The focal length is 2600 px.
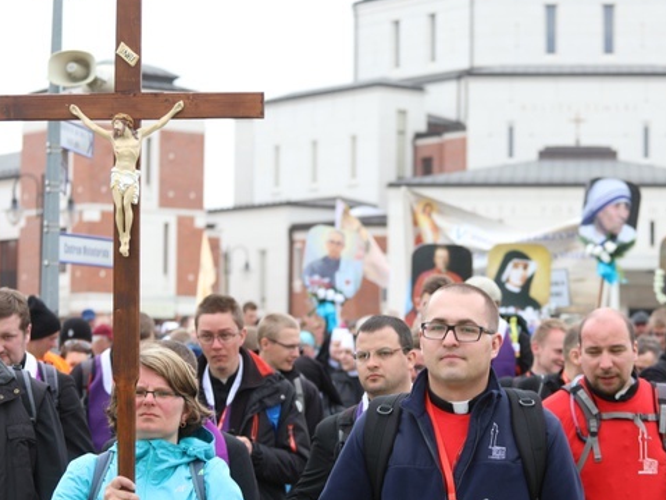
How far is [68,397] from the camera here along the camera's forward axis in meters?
10.8

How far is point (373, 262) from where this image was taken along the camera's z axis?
152ft

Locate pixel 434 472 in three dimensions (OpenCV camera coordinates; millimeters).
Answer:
(281, 616, 7193)

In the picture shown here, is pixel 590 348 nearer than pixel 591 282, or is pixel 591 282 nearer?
pixel 590 348

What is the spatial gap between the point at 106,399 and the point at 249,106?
5.06m

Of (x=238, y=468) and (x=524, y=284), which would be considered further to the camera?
(x=524, y=284)

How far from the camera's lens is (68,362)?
18.4 metres

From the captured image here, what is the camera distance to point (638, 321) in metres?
30.7

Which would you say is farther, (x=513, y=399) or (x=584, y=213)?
(x=584, y=213)

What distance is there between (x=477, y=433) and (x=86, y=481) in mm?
1450

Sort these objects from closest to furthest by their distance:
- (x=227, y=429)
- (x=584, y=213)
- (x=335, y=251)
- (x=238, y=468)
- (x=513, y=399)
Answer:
(x=513, y=399)
(x=238, y=468)
(x=227, y=429)
(x=584, y=213)
(x=335, y=251)

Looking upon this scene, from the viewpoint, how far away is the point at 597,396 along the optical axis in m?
10.1

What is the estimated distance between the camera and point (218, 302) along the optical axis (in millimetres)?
12191

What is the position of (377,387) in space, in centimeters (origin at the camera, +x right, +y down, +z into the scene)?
(19, 58, 1091)

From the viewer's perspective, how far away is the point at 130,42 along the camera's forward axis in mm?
8481

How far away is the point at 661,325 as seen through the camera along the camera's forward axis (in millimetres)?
25643

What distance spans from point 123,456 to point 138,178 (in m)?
1.09

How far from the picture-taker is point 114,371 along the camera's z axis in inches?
314

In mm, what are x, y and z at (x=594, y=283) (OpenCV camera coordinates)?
(4656, 594, 46224)

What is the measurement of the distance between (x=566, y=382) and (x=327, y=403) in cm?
418

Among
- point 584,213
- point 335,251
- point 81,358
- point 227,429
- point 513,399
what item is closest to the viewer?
point 513,399

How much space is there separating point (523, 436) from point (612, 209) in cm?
2310

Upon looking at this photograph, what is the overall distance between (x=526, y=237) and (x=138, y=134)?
2808cm
